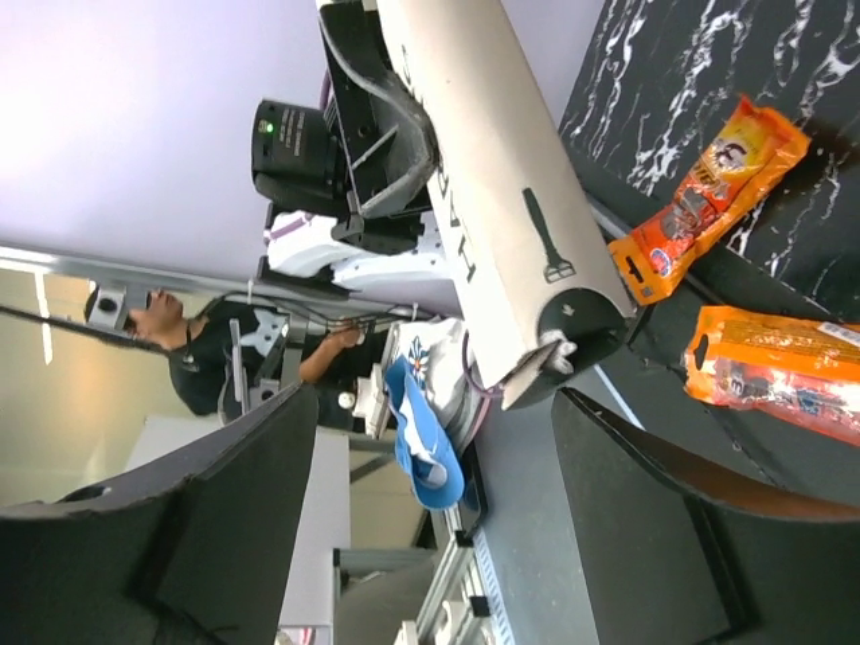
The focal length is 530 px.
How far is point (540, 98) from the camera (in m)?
0.157
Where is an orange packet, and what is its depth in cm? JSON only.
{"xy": [759, 144], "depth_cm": 34.9}
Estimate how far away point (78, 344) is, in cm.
257.1
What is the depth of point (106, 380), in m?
2.654
